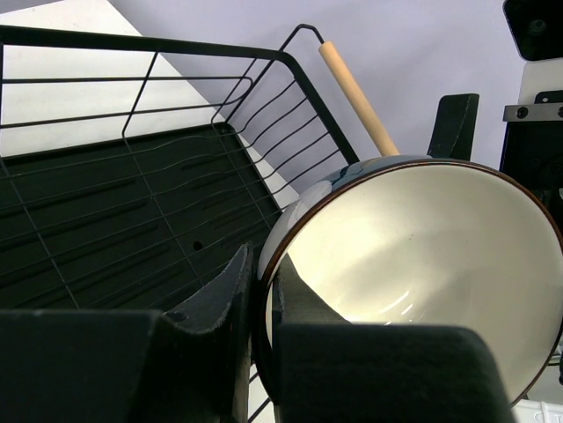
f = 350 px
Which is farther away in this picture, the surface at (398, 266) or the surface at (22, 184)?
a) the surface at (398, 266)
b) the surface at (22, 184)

b) the surface at (22, 184)

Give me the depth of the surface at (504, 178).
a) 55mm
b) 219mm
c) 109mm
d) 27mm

c) 109mm

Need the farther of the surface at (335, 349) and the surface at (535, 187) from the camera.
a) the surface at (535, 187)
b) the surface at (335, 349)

a) the surface at (535, 187)

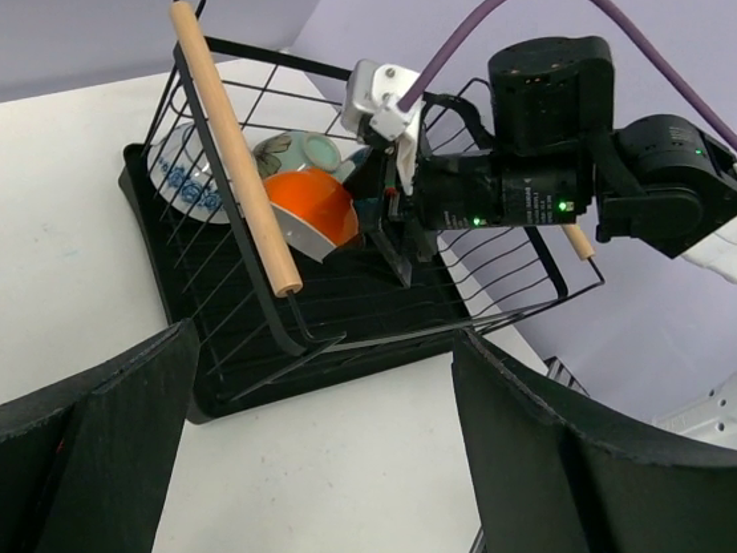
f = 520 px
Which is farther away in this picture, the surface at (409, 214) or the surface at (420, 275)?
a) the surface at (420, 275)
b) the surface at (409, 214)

a) the surface at (420, 275)

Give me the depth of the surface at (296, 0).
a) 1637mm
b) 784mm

b) 784mm

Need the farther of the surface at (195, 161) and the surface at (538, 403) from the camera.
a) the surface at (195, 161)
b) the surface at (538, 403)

a) the surface at (195, 161)

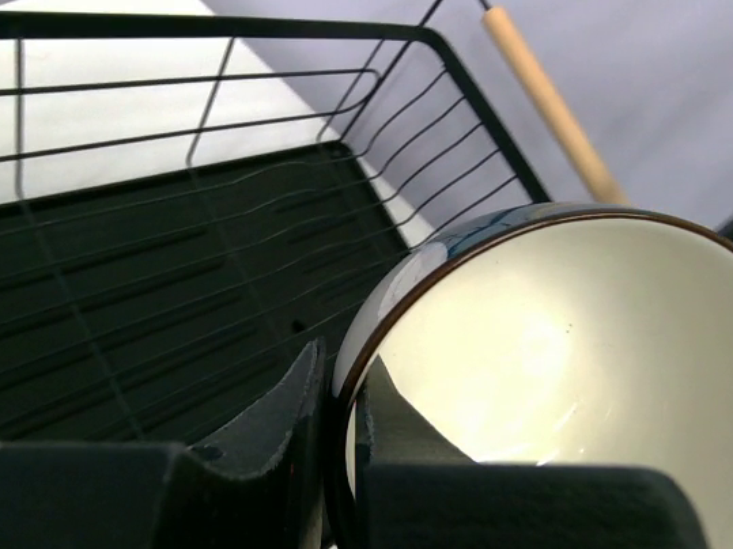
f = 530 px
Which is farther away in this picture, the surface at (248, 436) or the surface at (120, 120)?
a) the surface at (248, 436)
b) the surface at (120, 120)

b) the surface at (120, 120)

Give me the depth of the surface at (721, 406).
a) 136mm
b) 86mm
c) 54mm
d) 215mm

a) 136mm

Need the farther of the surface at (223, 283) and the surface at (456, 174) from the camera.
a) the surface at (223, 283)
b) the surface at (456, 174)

b) the surface at (456, 174)

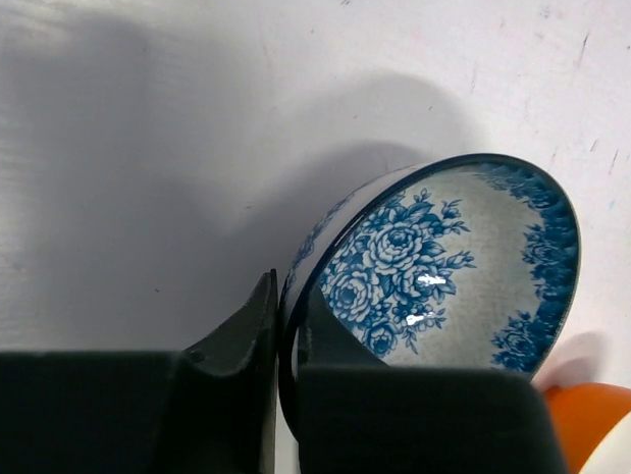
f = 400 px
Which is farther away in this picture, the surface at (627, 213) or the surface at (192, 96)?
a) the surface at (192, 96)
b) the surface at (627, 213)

b) the surface at (627, 213)

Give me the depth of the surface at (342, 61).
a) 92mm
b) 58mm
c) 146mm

c) 146mm

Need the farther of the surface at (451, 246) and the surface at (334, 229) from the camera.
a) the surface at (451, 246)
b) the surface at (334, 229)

a) the surface at (451, 246)

